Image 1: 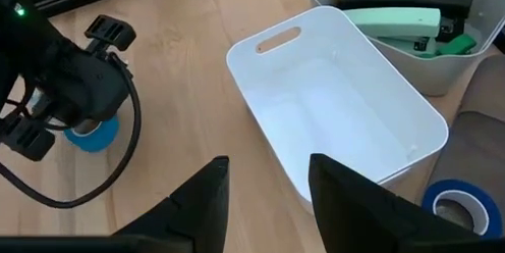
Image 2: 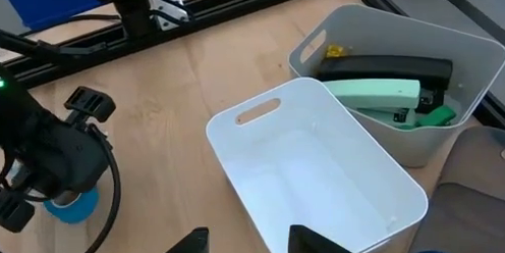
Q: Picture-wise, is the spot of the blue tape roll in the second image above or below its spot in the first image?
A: below
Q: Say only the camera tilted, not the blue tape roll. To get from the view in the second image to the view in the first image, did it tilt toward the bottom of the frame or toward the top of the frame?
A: toward the bottom of the frame
